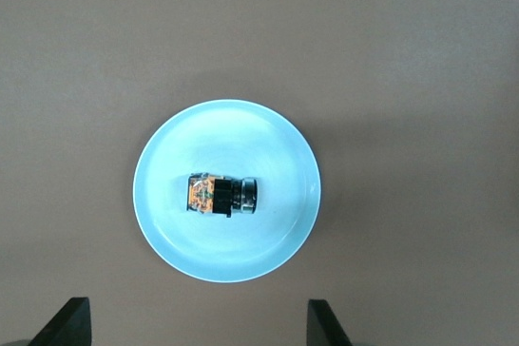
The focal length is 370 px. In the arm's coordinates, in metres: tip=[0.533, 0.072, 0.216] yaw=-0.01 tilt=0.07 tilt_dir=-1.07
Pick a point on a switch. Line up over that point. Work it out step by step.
Switch: at (221, 195)
Spot straight below the gripper: (204, 214)
Error right in the image ~ 0.017 m
Error up in the image ~ 0.019 m
Image right, in the arm's axes = (cos(yaw), sin(yaw)) = (cos(-0.01), sin(-0.01)) = (1.000, -0.010)
Image up, in the arm's axes = (-sin(yaw), cos(yaw)) = (0.010, 1.000)
Move = error right * image right + error up * image up = 0.017 * (1.000, -0.010) + 0.019 * (0.010, 1.000) = (0.017, 0.019) m
Goal = tip + move = (0.533, 0.072) + (0.017, 0.019) = (0.550, 0.091) m
Length of the move = sqrt(0.017**2 + 0.019**2) = 0.025 m
Lined up to begin with (within 0.02 m)? 0.025 >= 0.02, so no
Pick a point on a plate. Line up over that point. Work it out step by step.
Plate: at (280, 144)
Spot straight below the gripper: (204, 214)
Error right in the image ~ 0.078 m
Error up in the image ~ 0.065 m
Image right, in the arm's axes = (cos(yaw), sin(yaw)) = (cos(-0.01), sin(-0.01)) = (1.000, -0.010)
Image up, in the arm's axes = (-sin(yaw), cos(yaw)) = (0.010, 1.000)
Move = error right * image right + error up * image up = 0.078 * (1.000, -0.010) + 0.065 * (0.010, 1.000) = (0.079, 0.064) m
Goal = tip + move = (0.533, 0.072) + (0.079, 0.064) = (0.612, 0.136) m
Length of the move = sqrt(0.079**2 + 0.064**2) = 0.102 m
Lined up to begin with (within 0.02 m)? 0.102 >= 0.02, so no
